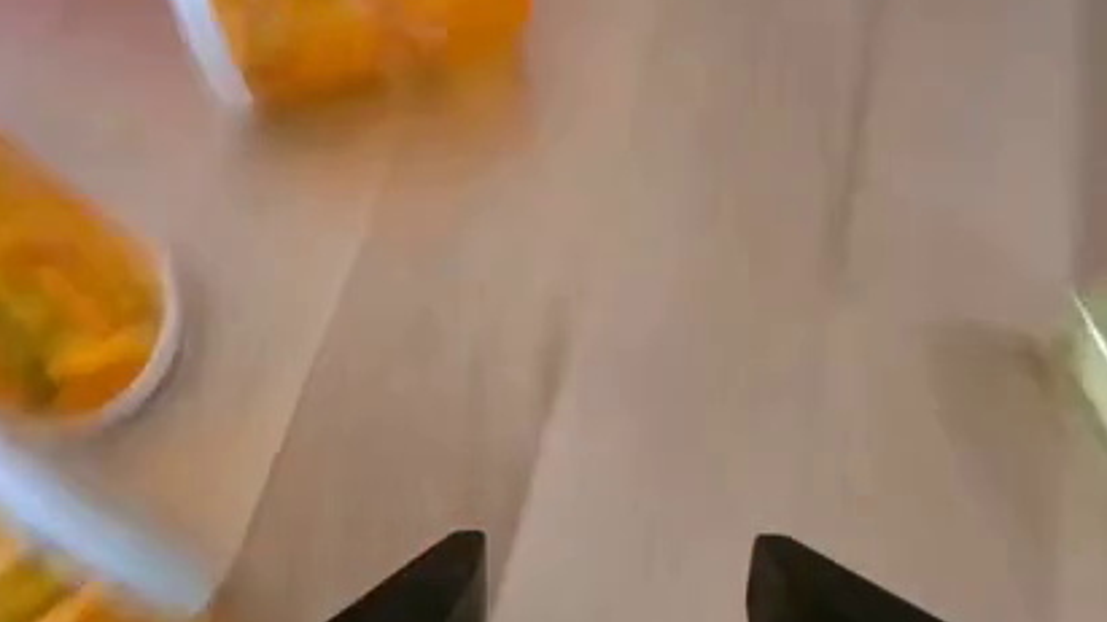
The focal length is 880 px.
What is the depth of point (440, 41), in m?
0.191
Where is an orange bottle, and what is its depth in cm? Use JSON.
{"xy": [313, 12], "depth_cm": 17.1}
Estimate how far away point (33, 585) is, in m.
0.121
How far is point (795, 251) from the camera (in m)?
0.175
